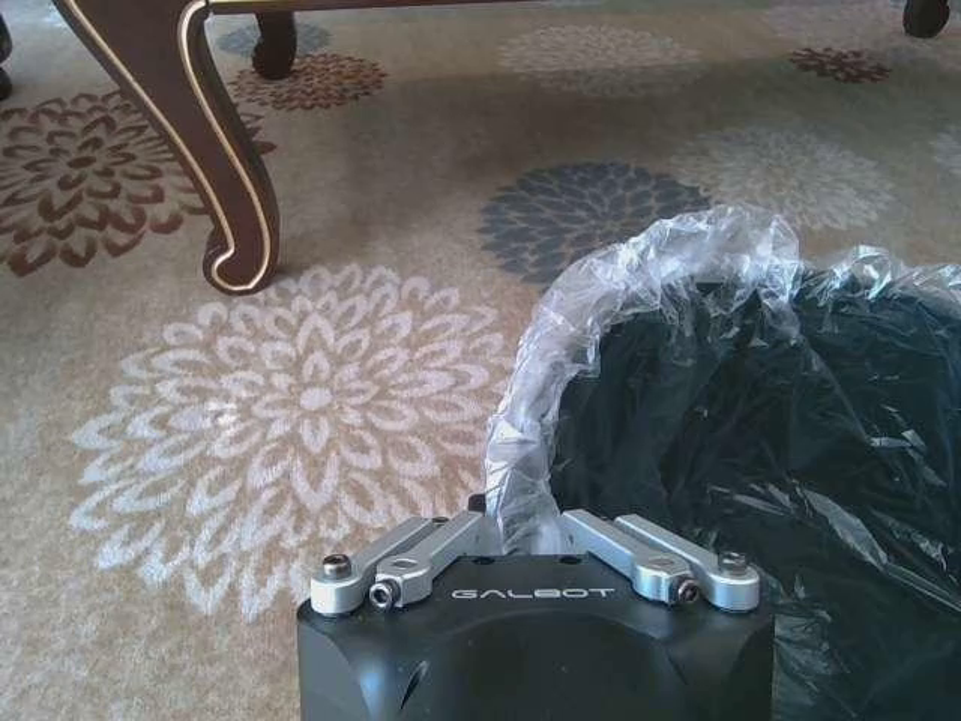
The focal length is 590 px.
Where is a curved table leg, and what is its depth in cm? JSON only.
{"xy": [275, 51], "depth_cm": 117.4}
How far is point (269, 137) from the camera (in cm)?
101.3
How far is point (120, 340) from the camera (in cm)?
66.4
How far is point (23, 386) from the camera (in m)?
0.614
